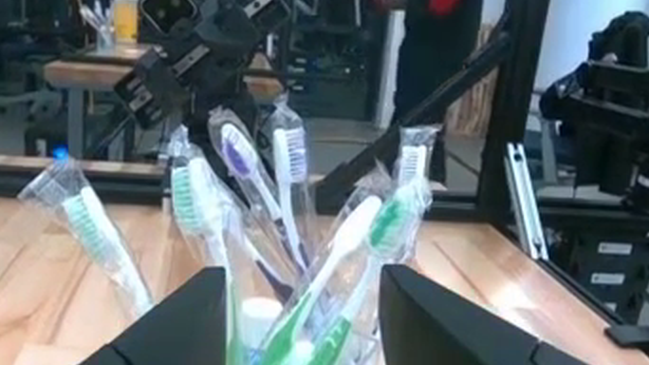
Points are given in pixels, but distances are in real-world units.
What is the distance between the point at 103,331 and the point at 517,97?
0.558 metres

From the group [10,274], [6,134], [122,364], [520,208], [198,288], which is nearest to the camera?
[122,364]

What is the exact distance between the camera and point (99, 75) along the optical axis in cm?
187.6

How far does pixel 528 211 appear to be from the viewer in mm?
753

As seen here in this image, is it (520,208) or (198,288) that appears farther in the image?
(520,208)

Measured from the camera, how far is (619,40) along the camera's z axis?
2596 mm

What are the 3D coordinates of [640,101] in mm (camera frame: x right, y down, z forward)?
(426, -110, 884)

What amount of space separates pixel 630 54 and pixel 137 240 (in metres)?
2.451

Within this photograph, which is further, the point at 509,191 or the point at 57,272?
the point at 509,191

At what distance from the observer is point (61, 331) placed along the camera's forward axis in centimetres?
44.8

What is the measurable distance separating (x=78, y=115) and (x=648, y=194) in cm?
163.5

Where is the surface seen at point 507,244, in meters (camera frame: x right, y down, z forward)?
(0.215, 0.074, 0.761)

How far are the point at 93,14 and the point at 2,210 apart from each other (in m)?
1.915

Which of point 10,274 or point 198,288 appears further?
point 10,274

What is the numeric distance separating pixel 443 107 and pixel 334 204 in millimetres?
177

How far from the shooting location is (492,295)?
610mm

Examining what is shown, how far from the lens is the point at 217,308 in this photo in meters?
0.088

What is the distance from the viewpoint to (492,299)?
0.606 metres

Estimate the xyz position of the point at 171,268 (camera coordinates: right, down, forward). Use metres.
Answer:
(-0.147, 0.083, 0.578)

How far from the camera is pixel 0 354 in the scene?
408mm

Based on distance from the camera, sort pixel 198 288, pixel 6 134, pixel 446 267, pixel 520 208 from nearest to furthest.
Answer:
pixel 198 288 → pixel 446 267 → pixel 520 208 → pixel 6 134

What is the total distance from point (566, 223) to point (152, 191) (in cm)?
53.3

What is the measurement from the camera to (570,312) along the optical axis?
595 millimetres
